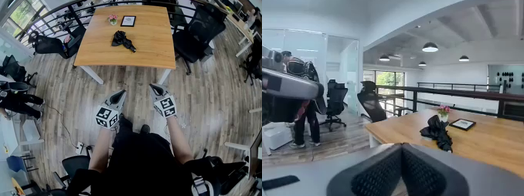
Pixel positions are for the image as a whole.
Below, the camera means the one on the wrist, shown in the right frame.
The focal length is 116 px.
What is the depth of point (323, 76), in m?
2.76
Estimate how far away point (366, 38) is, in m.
3.30
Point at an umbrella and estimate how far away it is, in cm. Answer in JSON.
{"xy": [438, 133], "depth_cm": 63.0}
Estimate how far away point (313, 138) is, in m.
1.61
